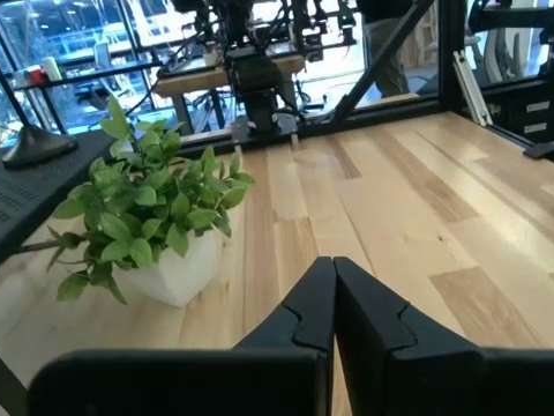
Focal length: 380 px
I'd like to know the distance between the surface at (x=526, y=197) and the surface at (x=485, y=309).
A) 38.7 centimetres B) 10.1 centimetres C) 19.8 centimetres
C
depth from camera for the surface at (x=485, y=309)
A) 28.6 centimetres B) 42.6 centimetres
A
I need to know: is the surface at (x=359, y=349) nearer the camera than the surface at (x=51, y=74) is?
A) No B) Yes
B
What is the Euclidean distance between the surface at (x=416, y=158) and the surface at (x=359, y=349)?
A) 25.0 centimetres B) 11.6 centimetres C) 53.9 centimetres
C
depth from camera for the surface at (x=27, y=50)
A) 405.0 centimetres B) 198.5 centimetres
A
